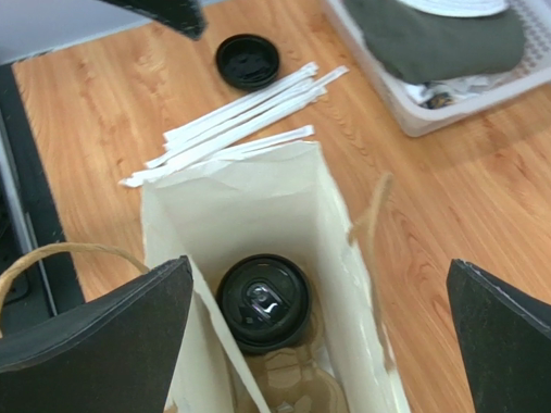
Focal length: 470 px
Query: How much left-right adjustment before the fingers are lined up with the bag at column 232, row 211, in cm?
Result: Left 6.7 cm
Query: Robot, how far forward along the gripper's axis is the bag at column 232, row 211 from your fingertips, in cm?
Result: Approximately 14.5 cm
